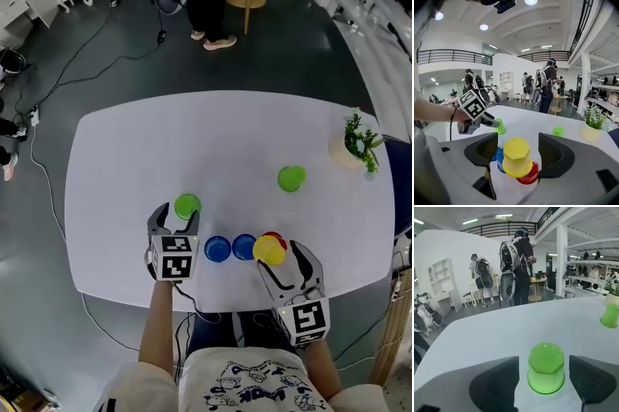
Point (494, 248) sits 2.77m from the camera.
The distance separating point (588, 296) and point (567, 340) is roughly 0.48m.
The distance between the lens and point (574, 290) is 2.02m.
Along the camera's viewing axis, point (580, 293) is 1.80m out.
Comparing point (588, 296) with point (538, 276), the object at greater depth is point (538, 276).
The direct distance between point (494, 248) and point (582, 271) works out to 3.14m.
